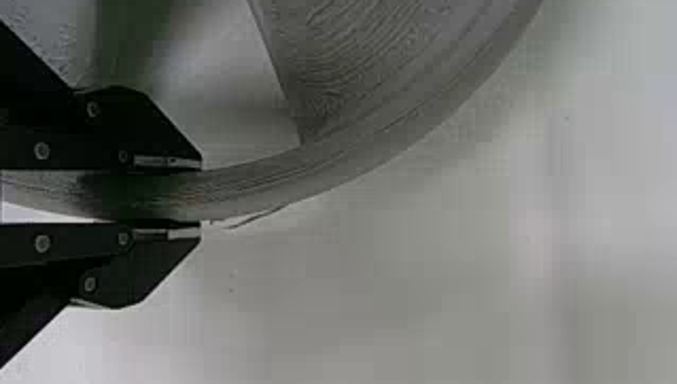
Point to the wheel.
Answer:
(389,113)

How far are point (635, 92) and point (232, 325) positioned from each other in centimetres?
19.5

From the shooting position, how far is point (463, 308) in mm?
179

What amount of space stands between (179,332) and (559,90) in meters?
0.184

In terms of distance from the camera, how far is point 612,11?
0.190 m

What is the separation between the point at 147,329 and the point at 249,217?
5.9 centimetres

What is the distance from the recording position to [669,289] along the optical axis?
0.175 meters

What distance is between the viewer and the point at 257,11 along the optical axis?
0.185m

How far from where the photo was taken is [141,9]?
19.0cm

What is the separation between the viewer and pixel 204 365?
0.183m

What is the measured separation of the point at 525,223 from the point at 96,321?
0.573 feet

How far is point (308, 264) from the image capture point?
0.185 metres

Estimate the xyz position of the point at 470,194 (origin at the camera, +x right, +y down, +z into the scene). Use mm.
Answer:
(54, 1, 184)

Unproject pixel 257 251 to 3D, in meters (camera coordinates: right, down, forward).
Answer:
(-0.032, 0.024, 0.186)

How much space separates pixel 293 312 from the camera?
0.600 feet
